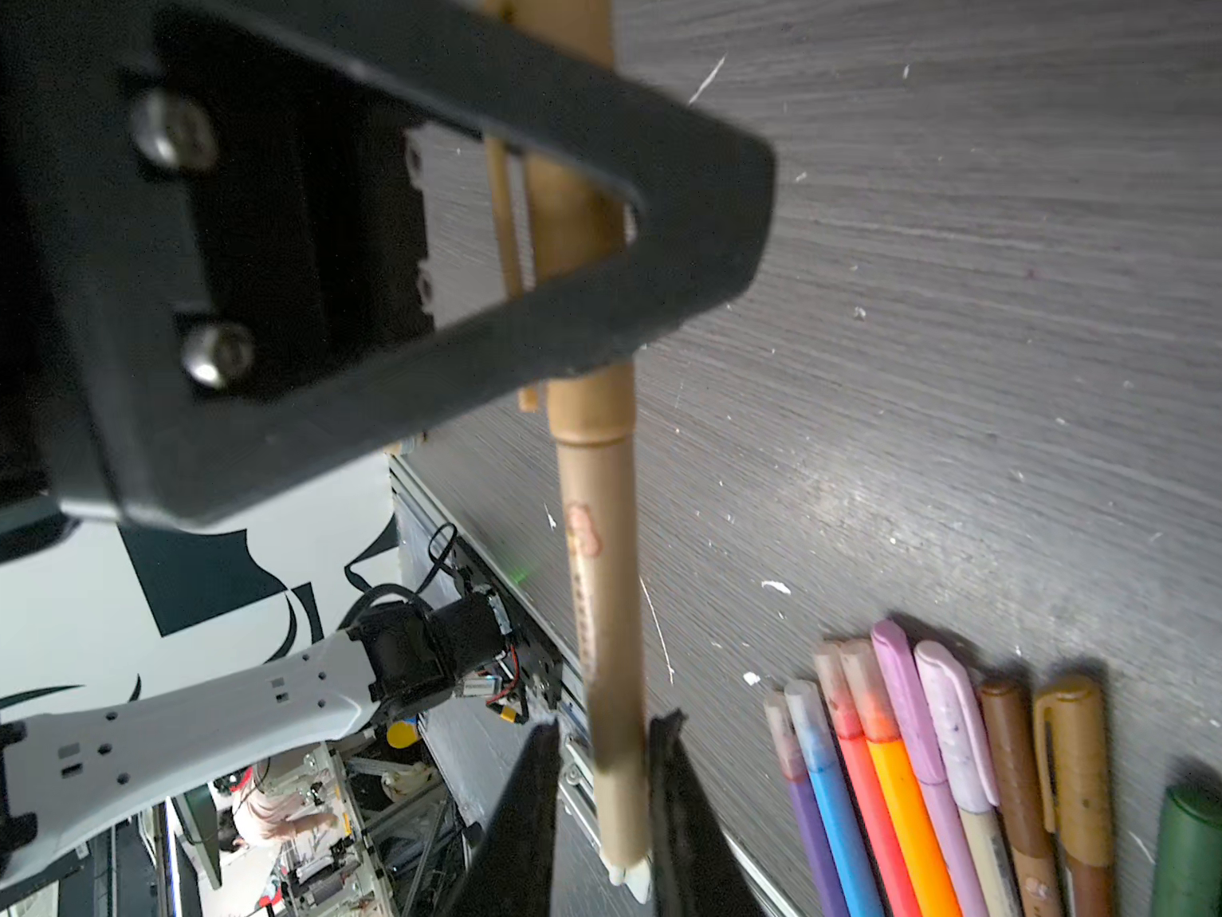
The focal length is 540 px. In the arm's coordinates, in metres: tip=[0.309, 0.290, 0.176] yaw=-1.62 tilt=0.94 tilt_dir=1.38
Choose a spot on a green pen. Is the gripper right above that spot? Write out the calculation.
Green pen: at (1204, 832)
Spot straight below the gripper: (970, 495)
Error right in the image ≈ 0.074 m
Error up in the image ≈ -0.066 m
Image right, in the arm's axes = (cos(yaw), sin(yaw)) = (cos(-1.62), sin(-1.62)) = (-0.049, -0.999)
Image up, in the arm's axes = (-sin(yaw), cos(yaw)) = (0.999, -0.049)
Move = error right × image right + error up × image up = 0.074 × (-0.049, -0.999) + (-0.066) × (0.999, -0.049) = (-0.070, -0.071) m
New position = tip + move = (0.309, 0.290) + (-0.070, -0.071) = (0.239, 0.219) m
Length of the move = √((-0.070)² + (-0.071)²) = 0.100 m
Lined up (within 0.02 m)? 0.100 ≥ 0.02, so no
